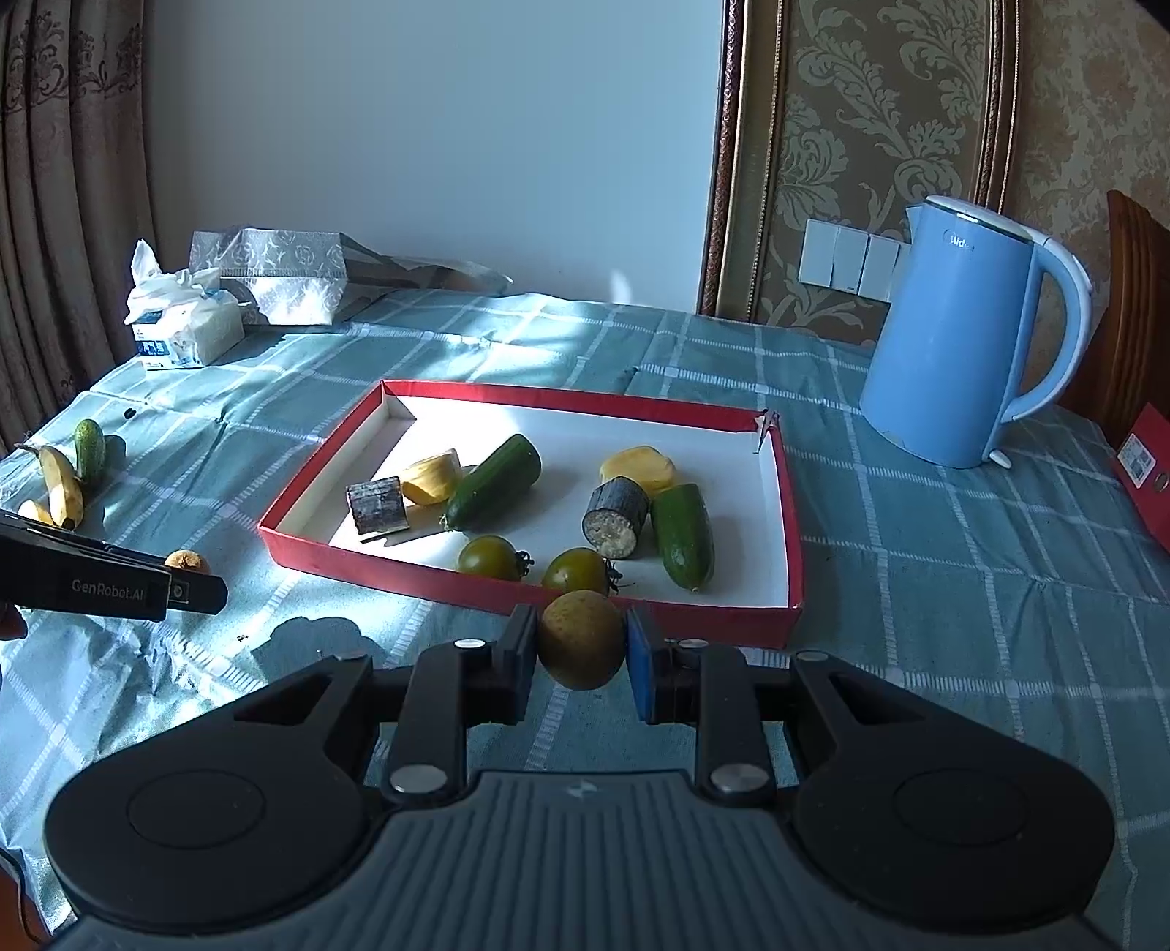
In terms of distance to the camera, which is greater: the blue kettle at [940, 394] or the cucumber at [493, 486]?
Farther: the blue kettle
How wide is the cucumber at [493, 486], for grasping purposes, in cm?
3.2 centimetres, roughly.
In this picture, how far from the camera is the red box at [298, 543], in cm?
The red box at [298, 543] sits about 28.5 centimetres away.
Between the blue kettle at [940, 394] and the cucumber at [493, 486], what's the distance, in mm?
approx 385 millimetres
